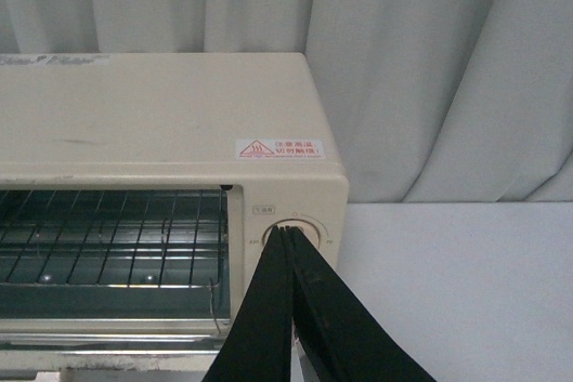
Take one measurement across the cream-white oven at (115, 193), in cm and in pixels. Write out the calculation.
True size ≈ 26.7 cm
Endpoints: (115, 55), (117, 367)
Size in pixels = sqrt((117 - 115)^2 + (367 - 55)^2) = 312 px
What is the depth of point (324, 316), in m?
0.070
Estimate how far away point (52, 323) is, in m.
0.330
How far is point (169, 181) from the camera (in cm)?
25.1
